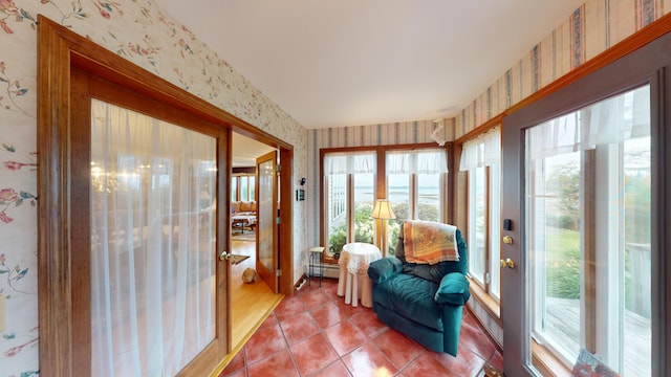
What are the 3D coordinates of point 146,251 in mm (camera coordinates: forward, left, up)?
(1149, 1073, -360)

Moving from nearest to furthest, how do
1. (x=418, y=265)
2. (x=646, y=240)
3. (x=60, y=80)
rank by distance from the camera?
1. (x=60, y=80)
2. (x=646, y=240)
3. (x=418, y=265)

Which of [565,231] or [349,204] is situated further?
[349,204]

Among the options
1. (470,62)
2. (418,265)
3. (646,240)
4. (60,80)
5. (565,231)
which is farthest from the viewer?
(418,265)

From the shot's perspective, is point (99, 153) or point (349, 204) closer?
point (99, 153)

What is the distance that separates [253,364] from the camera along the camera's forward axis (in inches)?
64.1

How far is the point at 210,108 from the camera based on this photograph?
1382 millimetres

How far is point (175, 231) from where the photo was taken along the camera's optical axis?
132 cm

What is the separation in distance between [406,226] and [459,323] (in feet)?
3.57

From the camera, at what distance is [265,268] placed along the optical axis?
298cm

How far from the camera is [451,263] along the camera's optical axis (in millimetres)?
2197

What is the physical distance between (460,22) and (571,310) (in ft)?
6.18

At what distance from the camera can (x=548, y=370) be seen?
128cm

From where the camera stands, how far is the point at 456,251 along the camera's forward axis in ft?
7.17

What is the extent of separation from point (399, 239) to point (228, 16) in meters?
2.65

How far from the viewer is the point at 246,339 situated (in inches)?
74.6

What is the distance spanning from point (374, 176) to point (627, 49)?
2381 millimetres

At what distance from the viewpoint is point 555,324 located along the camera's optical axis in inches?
52.7

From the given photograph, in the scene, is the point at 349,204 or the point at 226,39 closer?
the point at 226,39

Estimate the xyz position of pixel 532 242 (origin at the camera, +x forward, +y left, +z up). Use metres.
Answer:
(1.40, -1.36, -0.37)

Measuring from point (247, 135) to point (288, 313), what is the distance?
6.48ft

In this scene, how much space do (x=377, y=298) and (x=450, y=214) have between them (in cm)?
153

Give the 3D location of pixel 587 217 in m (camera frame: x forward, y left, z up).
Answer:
(1.16, -1.44, -0.16)
